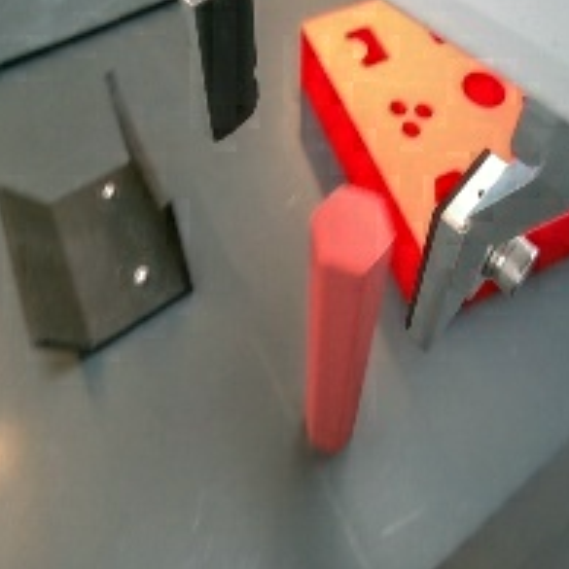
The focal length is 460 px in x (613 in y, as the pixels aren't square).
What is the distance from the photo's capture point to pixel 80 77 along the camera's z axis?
18.47 inches

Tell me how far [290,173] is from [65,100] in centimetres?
23.5

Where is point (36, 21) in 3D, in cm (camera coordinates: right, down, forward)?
(-25.7, -20.5, 47.9)

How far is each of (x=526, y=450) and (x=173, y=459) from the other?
0.23m

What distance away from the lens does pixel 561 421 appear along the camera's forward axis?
0.977ft

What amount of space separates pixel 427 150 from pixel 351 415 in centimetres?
16.7

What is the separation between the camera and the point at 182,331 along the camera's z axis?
33.6cm

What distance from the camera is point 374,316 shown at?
0.20m

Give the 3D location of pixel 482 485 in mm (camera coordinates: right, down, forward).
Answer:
(125, 96, 281)

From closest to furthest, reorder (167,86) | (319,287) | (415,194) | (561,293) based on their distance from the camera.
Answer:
(319,287) < (415,194) < (561,293) < (167,86)

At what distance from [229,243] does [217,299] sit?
4.1 centimetres

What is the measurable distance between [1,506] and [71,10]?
384mm

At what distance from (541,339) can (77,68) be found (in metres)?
0.47

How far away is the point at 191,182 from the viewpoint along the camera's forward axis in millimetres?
400

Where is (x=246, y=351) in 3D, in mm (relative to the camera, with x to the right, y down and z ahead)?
(-27, 36, 327)

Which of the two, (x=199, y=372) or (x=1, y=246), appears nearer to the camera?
(x=199, y=372)

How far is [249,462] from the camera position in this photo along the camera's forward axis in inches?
11.51

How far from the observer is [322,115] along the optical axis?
41.9cm

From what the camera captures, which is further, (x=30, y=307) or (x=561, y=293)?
(x=561, y=293)

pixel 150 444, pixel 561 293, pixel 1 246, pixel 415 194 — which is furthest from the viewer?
pixel 1 246

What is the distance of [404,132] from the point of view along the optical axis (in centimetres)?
35.8

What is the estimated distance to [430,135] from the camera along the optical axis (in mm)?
346

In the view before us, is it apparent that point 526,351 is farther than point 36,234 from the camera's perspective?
No
